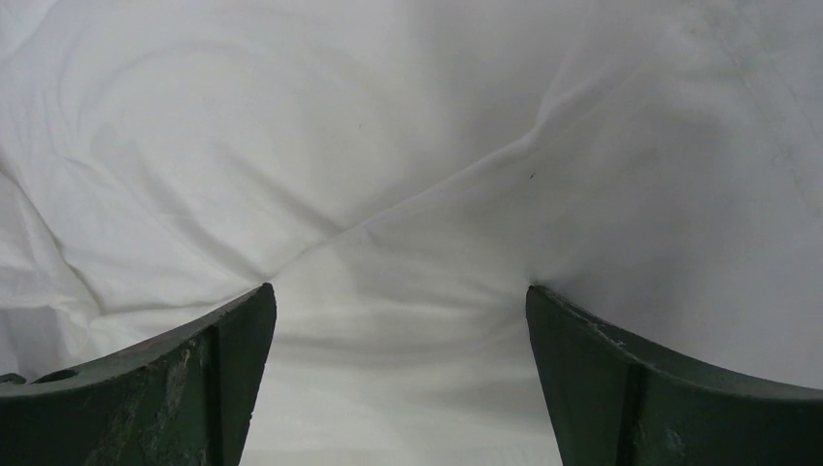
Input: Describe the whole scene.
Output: A white, creased fabric fills nearly all of the view, with a long fold running diagonally across it. Two dark gripper fingers reach in from the lower left and lower right, and a few tiny dark specks are visible on the fabric.
Input: gap between jaw tips and the cloth located at column 398, row 311 (cm)? Format: JSON
Output: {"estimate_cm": 3.6}
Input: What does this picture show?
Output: It shows a wrinkled white cloth seen from above, with two dark gripper fingers at the bottom of the view.
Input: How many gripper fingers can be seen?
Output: There are two gripper fingers.
